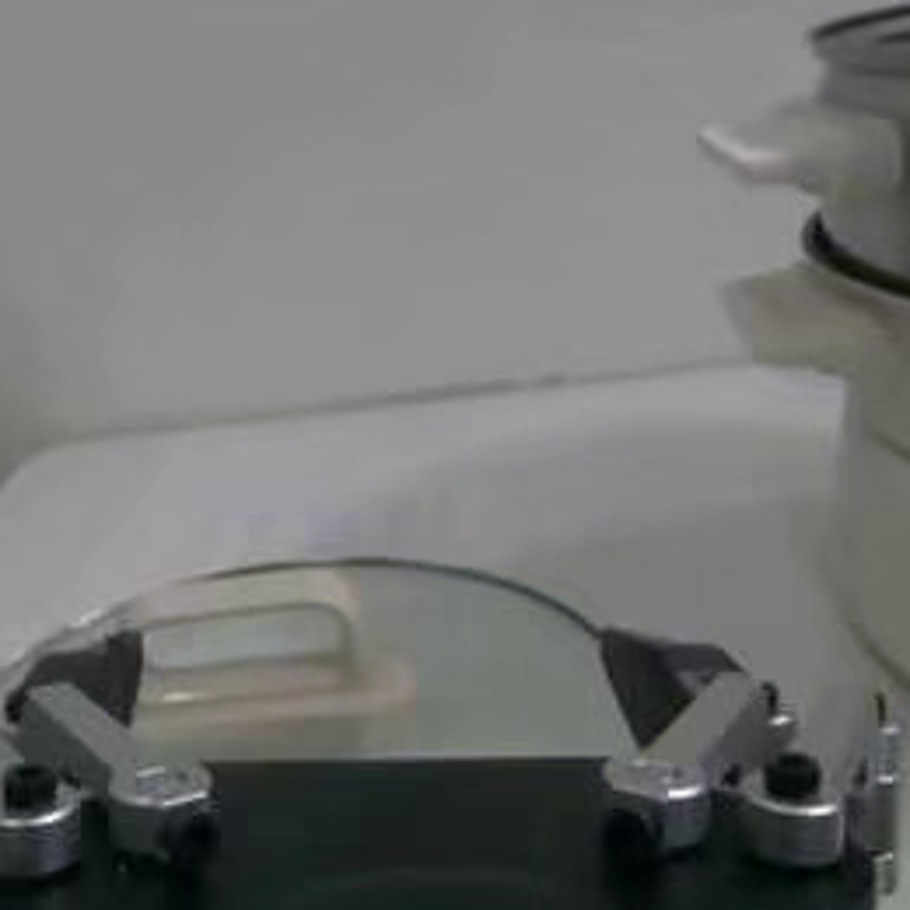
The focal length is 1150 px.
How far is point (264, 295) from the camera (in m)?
0.75
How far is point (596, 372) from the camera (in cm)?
74.3
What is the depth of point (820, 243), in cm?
39.0
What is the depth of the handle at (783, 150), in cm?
33.4
